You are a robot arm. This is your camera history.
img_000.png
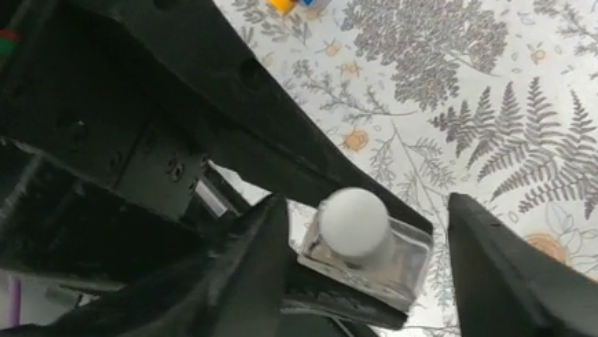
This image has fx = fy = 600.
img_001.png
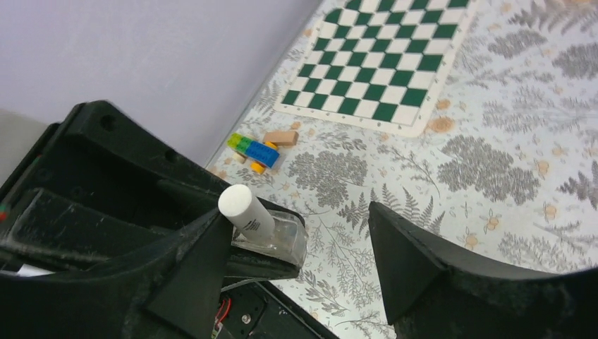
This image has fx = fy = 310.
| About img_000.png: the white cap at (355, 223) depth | 13.0 centimetres |
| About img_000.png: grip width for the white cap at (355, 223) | 1.5 centimetres |
